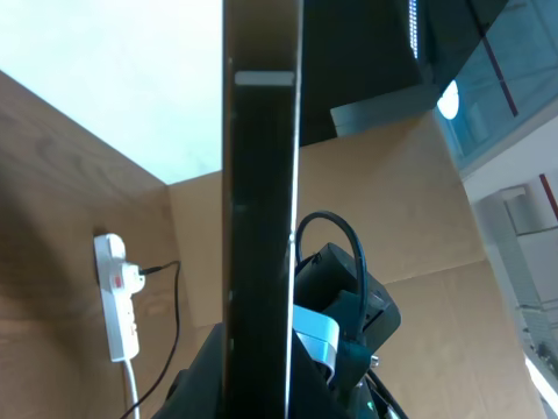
Prompt: Work out which of point x=63, y=232 and point x=473, y=184 is closer to the camera.
Response: Of point x=63, y=232 and point x=473, y=184, the one in front from the camera's view is point x=63, y=232.

Prompt: So how far away from us is point x=142, y=369 in this picture in millimeters? No need to be exact.
Response: The picture puts point x=142, y=369 at a depth of 676 millimeters.

Prompt: Quick sanity check: point x=527, y=130 more than 1000 millimeters out from the camera? Return a boolean.
Response: True

Prompt: I want to know how far point x=91, y=65 is from the camera. Use millimeters. No need to be exact.
Response: Point x=91, y=65 appears at a camera distance of 531 millimeters.

Prompt: Quick one: depth of point x=550, y=239 in millimeters? No need to be exact.
Response: From the viewpoint of this photo, point x=550, y=239 is 2968 millimeters away.

Prompt: Range to point x=426, y=347 in millimeters? No need to be exact.
Response: From the look of it, point x=426, y=347 is 923 millimeters from the camera.

